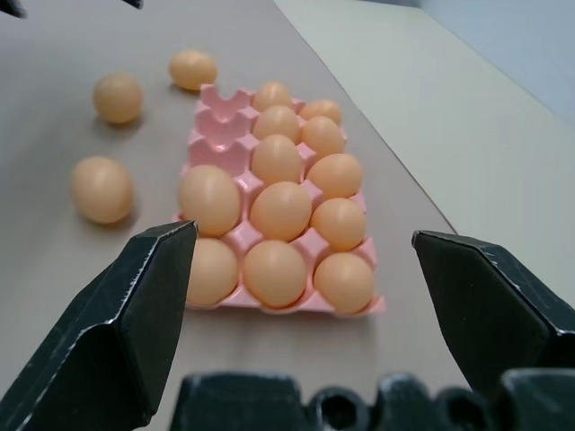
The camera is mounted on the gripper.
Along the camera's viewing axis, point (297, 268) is 20.9 centimeters out.
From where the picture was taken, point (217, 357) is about 20.4 centimeters away.
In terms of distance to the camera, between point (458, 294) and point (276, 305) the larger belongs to point (276, 305).
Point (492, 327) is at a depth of 6.9 centimeters.
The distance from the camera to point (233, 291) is 20.4 centimeters.
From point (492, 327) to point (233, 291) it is 15.4 centimeters.
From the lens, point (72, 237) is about 23.2 centimeters away.
